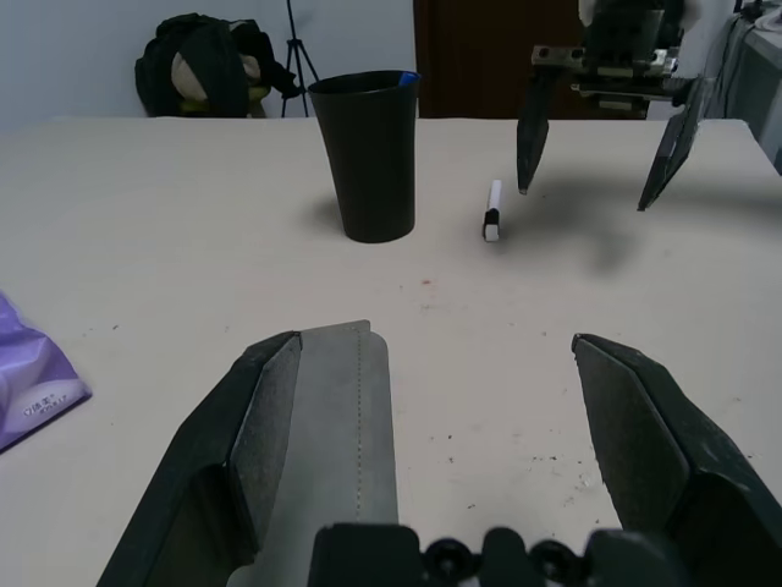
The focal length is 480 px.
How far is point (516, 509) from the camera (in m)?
0.18
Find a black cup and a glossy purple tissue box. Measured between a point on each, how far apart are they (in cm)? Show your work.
Black cup: at (364, 110), depth ≈ 31.2 cm
Glossy purple tissue box: at (42, 385), depth ≈ 23.6 cm
Offset across the image ≈ 23.1 cm
Depth offset = 31.2 − 23.6 = 7.6 cm
Total distance = √(offset across the image² + depth offset²) = √(23.1² + 7.6²) = 24.3 cm
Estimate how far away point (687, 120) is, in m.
0.27
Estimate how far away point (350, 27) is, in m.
2.07
